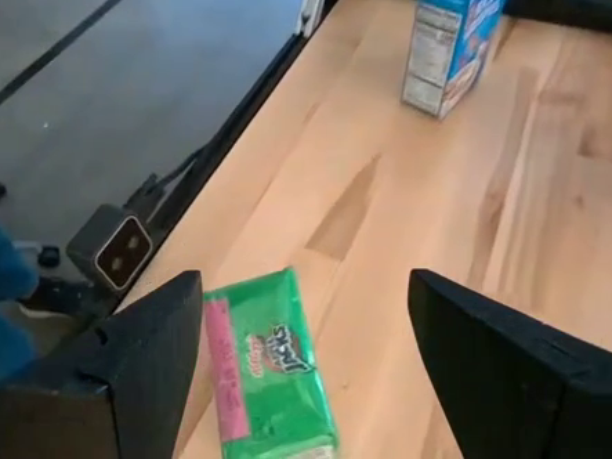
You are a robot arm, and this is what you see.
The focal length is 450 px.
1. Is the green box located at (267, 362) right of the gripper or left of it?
Left
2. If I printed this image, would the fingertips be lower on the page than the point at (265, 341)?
No
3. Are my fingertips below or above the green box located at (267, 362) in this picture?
Above
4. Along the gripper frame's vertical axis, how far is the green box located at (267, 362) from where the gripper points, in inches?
2.3 in down
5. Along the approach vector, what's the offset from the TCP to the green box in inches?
1.7 in
